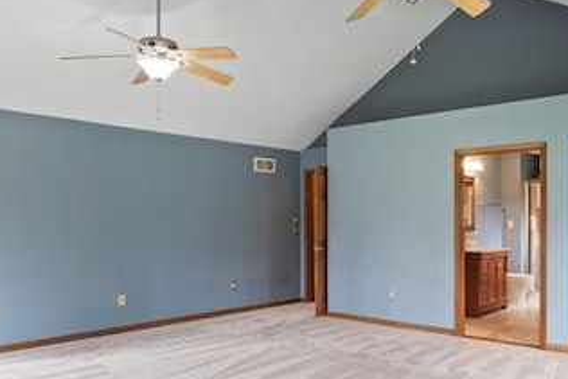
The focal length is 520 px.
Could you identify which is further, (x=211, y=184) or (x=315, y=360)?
(x=211, y=184)

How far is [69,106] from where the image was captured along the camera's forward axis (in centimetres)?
591

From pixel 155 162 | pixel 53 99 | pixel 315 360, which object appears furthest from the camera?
pixel 155 162

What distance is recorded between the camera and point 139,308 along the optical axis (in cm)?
655

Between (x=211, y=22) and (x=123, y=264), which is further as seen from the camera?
(x=123, y=264)

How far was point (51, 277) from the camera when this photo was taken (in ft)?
19.5

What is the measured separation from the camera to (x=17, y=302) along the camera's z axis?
5.71 m

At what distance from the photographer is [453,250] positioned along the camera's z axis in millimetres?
5607

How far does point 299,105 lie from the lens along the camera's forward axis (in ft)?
23.1

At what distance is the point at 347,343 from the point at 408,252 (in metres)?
1.37

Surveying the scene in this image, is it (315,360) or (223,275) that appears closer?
(315,360)

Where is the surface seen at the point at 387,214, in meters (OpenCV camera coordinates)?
(1.31, 0.32, 6.28)

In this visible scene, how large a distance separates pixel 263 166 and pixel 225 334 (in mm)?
2785

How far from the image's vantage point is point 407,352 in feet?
16.1

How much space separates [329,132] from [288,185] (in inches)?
60.4

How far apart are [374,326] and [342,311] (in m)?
0.62

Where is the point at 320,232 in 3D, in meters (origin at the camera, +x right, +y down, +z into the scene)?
(0.56, 0.62, 7.28)

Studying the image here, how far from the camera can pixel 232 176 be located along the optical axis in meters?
7.53

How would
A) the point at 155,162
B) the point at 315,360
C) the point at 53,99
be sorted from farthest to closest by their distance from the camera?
1. the point at 155,162
2. the point at 53,99
3. the point at 315,360

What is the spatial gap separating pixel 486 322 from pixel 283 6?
14.3ft

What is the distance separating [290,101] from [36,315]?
379 cm

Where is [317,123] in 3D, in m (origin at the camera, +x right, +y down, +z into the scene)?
(0.54, -0.97, 7.68)

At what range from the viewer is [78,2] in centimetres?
448
